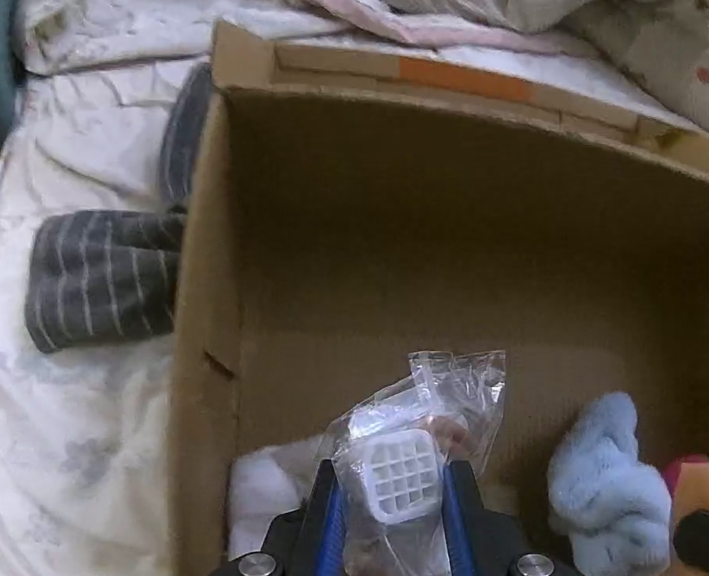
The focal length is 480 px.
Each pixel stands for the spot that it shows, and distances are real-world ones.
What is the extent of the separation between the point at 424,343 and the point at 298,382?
0.06 metres

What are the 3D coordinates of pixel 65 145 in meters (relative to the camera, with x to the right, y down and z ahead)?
(-0.249, -0.129, 0.349)

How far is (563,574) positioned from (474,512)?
25mm

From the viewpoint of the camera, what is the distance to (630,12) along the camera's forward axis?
1.734ft

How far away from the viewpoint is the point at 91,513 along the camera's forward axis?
0.627 ft

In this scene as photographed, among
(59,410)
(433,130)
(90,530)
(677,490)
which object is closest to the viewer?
(677,490)

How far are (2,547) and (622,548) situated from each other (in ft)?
0.98

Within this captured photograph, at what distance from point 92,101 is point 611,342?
48.1 cm

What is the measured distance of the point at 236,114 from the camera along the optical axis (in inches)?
6.07

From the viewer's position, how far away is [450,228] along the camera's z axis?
0.24 metres

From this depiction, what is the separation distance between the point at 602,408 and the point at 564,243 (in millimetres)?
95

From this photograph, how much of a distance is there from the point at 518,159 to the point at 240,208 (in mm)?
119

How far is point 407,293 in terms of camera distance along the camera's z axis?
9.45 inches

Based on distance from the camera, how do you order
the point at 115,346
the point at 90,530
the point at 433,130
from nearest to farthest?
the point at 433,130 < the point at 90,530 < the point at 115,346

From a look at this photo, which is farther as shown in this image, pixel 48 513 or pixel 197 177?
pixel 48 513

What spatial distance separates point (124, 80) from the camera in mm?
418

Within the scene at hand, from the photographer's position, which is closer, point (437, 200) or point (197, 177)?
point (197, 177)

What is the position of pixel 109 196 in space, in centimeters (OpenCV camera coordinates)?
(-17.7, -7.0, 31.3)

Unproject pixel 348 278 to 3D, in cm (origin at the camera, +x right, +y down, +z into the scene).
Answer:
(-0.3, -0.5, 23.9)

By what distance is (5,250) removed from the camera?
28.0 centimetres

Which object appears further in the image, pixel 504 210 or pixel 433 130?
pixel 504 210

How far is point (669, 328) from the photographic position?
0.837 feet

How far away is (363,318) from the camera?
234 millimetres
